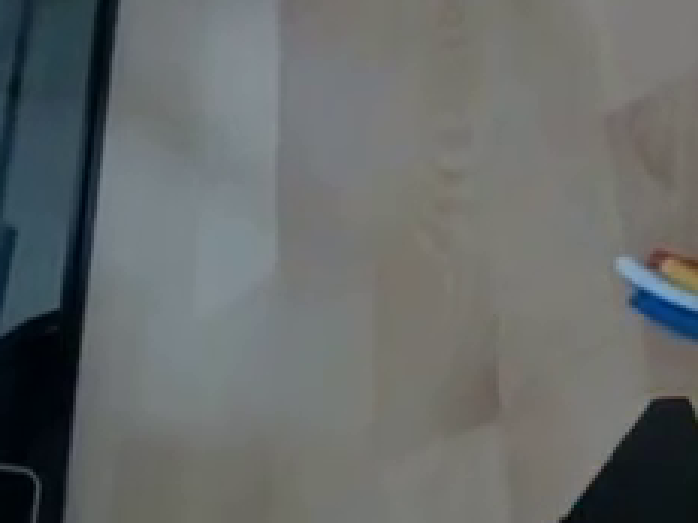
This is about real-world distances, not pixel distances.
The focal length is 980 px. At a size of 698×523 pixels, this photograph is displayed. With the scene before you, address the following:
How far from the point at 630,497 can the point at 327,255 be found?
240 mm

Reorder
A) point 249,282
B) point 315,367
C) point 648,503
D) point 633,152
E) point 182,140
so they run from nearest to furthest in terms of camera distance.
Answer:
1. point 648,503
2. point 633,152
3. point 315,367
4. point 249,282
5. point 182,140

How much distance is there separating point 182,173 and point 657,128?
0.707 ft

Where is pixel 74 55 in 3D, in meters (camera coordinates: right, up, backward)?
(-0.126, 0.098, -0.515)

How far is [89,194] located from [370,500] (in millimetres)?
237

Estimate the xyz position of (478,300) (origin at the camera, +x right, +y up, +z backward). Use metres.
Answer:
(0.034, -0.010, -0.257)

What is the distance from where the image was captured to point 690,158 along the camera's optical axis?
0.218 metres

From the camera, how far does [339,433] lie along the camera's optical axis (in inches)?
11.18

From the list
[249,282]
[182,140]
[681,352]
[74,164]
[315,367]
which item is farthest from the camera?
[74,164]

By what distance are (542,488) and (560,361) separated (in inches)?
1.19

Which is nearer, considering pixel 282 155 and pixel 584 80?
pixel 584 80

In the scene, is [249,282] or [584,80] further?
[249,282]

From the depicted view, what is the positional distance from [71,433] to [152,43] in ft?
0.550

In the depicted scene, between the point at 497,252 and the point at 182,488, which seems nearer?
the point at 497,252

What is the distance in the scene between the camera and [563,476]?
22.0 cm

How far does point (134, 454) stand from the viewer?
1.197 feet

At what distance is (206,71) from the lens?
0.412 meters

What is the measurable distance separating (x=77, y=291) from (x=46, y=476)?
79 millimetres

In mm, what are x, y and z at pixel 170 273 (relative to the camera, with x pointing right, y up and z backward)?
(-61, -5, -383)

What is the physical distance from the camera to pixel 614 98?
0.796 feet

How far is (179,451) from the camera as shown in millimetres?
343

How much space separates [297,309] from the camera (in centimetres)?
31.6

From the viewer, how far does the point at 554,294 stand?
23.8 cm
